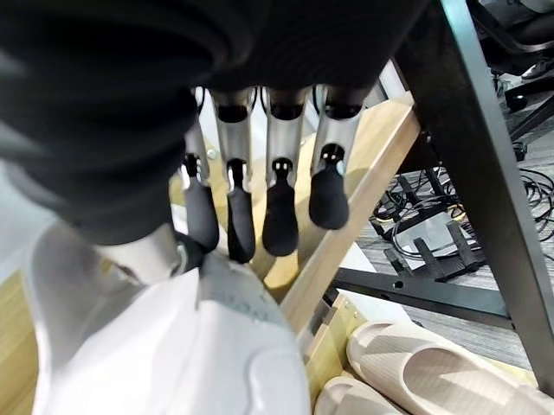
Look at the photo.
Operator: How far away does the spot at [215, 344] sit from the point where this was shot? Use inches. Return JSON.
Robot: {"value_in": 2.8}
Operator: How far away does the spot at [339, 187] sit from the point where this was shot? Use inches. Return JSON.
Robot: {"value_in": 4.1}
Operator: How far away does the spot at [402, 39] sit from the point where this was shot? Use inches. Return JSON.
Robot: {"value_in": 2.6}
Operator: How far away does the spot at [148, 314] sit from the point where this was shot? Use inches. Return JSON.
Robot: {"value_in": 3.3}
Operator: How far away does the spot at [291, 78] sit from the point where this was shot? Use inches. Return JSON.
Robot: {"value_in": 2.7}
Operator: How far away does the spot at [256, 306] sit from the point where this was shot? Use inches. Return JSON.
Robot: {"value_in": 3.4}
